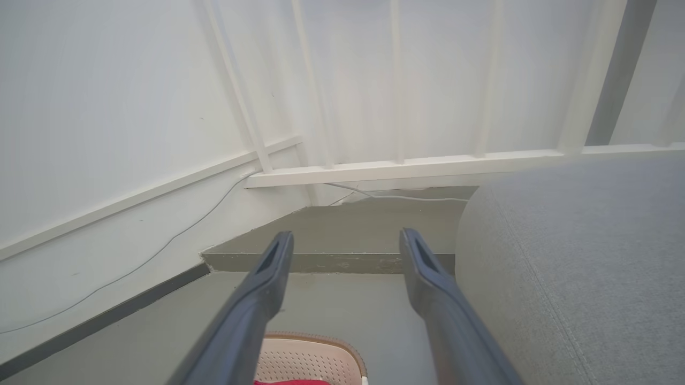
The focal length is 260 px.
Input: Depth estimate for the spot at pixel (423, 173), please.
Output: About 69.8 centimetres
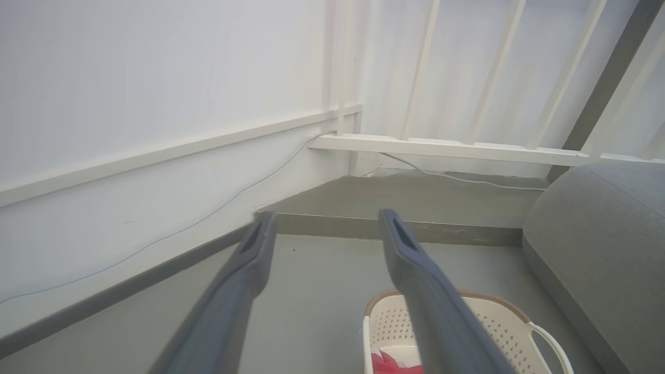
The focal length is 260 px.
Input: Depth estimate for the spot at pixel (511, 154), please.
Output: About 77.0 centimetres
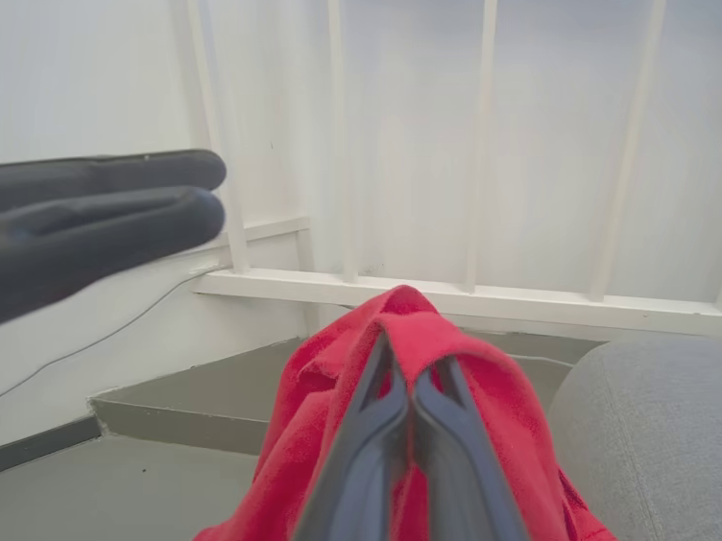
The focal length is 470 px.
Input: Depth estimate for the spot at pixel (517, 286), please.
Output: About 99.4 centimetres
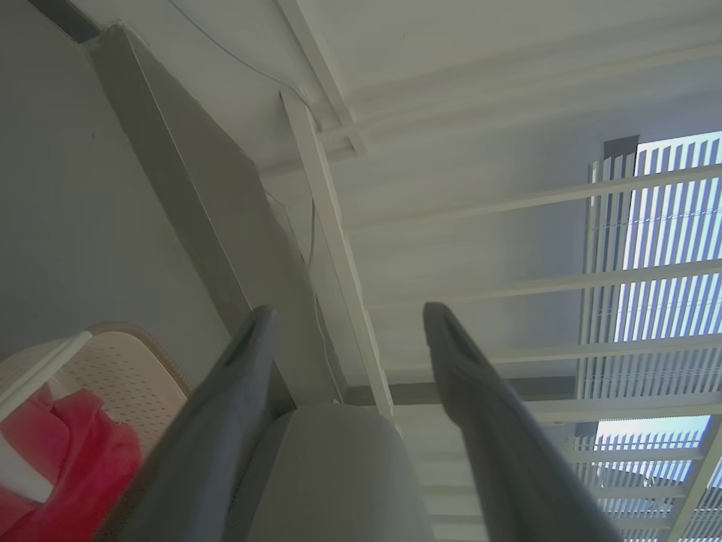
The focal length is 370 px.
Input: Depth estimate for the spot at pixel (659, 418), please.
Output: About 86.3 centimetres
